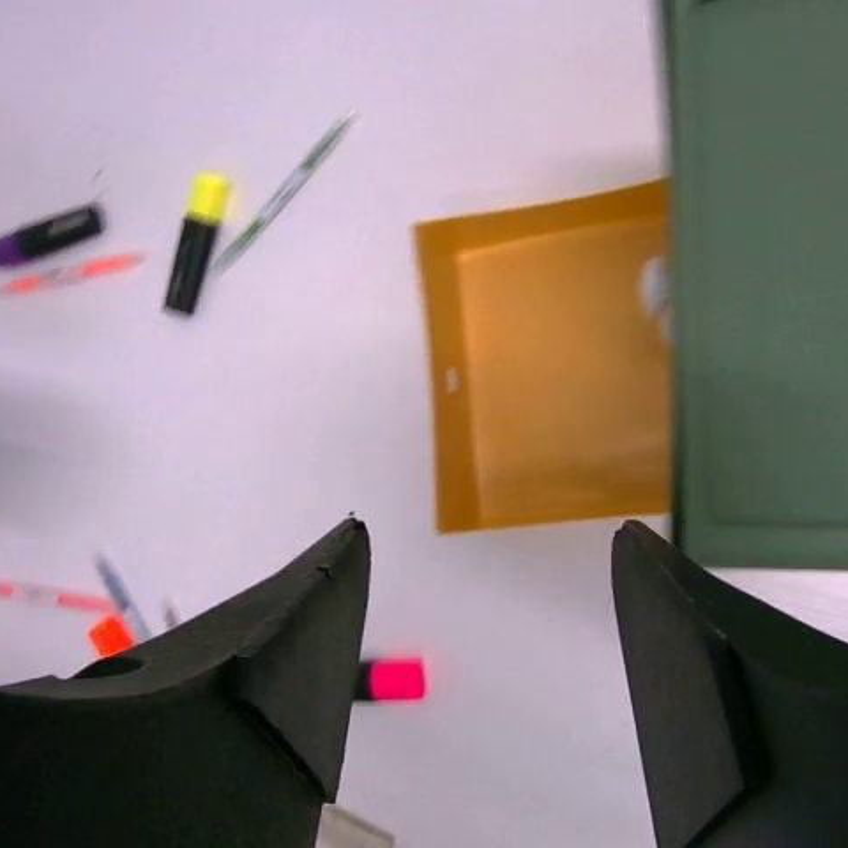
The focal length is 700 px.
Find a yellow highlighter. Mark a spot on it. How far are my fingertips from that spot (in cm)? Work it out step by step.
Where the fingertips would meet: pixel (491, 533), depth: about 14.9 cm
Yellow highlighter: pixel (211, 186), depth: about 50.7 cm
Ahead = object depth - fingertip depth = 50.7 - 14.9 = 35.8 cm
Right of the fingertips: about -21.3 cm
Down from the fingertips: about -20.3 cm
Distance = sqrt(ahead^2 + right^2 + down^2) = sqrt(35.8^2 + (-21.3)^2 + (-20.3)^2) = 46.3 cm
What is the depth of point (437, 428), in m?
0.403
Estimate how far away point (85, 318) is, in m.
0.550
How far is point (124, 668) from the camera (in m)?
0.072
